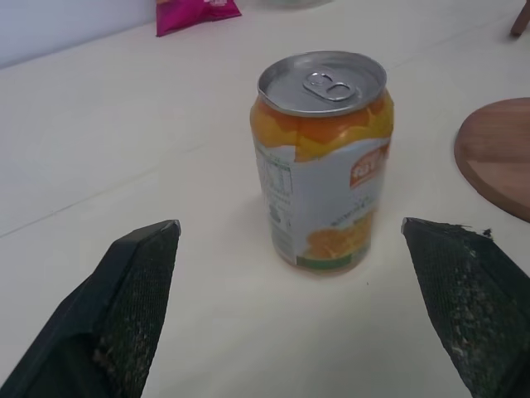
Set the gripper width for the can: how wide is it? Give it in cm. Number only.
5.6
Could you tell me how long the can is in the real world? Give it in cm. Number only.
11.0
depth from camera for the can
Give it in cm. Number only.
12.8
